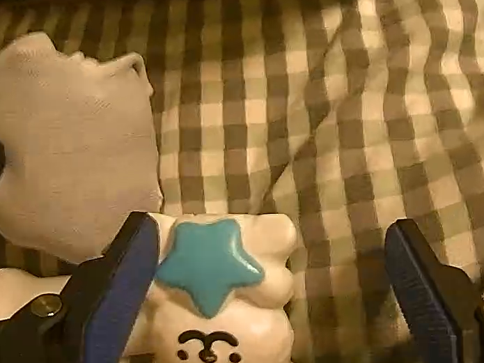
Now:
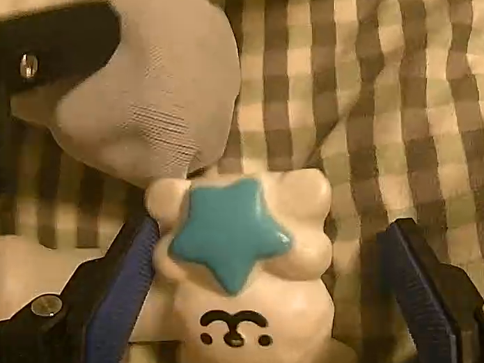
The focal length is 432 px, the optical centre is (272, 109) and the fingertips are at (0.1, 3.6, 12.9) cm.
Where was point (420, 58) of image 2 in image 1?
[357, 103]
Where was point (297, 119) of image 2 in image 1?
[254, 164]
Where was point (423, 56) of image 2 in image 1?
[360, 100]
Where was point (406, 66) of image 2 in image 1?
[343, 111]
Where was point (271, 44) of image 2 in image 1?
[229, 96]
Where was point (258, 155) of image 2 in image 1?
[219, 197]
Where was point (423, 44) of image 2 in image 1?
[361, 89]
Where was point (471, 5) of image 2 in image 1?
[408, 50]
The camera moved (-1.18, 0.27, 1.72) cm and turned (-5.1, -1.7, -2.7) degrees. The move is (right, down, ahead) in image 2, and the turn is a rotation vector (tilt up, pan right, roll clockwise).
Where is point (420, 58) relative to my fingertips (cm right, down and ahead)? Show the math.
Same point in image 1: (357, 103)
Lens distortion: too large to triangulate
Estimated depth ~ 13.3 cm
Right of the camera ~ 4.8 cm
Down from the camera ~ -1.7 cm
Offset = (right, down, depth) - fingertips = (4.8, -1.7, 13.3) - (0.1, 3.6, 12.9) = (4.7, -5.3, 0.4) cm
Would the fingertips close on that exact spot? no
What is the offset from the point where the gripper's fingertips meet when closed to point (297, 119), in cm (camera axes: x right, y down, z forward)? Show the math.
Same point in image 1: (254, 164)
Lens distortion: small
Without the rotation = (254, 164) rotated by (5.1, 1.7, 2.7) degrees = (265, 125)
Disparity in x = 265 - 297 = -32 px
Pixels from centre = 265 - 272 = -7 px
Depth = (focal length * move right - pixels from centre * move ahead) / disparity = (432 * (-1.18) - (-7) * 1.72) / (-32) = (-509.76 - (-12.04)) / (-32) = -497.72 / (-32) = 15.6 cm
Right of the camera = (x - centre x) * depth / focal length = (297 - 272) * 15.6 / 432 = 0.9 cm
Down from the camera = (y - centre y) * depth / focal length = (119 - 109) * 15.6 / 432 = 0.4 cm
Offset = (right, down, depth) - fingertips = (0.9, 0.4, 15.6) - (0.1, 3.6, 12.9) = (0.8, -3.2, 2.7) cm
Would the fingertips close on that exact spot? no
